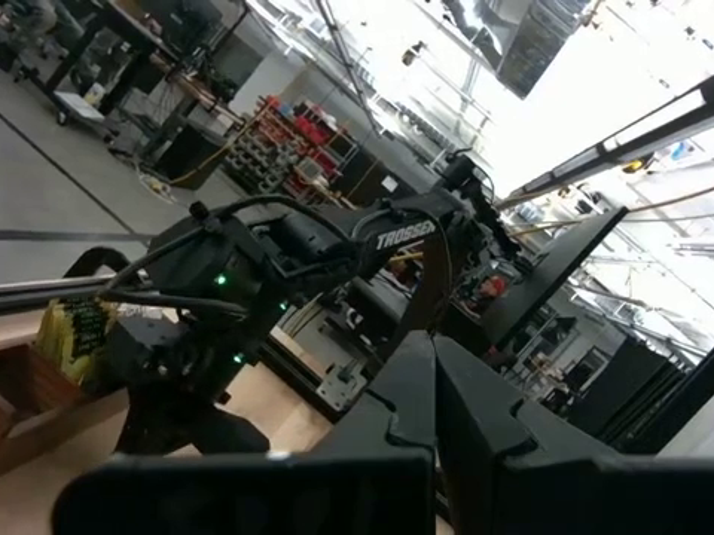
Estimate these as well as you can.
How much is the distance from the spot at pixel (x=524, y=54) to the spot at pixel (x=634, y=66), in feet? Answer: around 2.4 feet
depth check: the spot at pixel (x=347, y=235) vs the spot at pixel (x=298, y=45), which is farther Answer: the spot at pixel (x=298, y=45)
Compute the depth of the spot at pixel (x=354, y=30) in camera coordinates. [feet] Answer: around 13.4 feet
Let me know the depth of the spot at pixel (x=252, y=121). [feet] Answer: around 13.6 feet
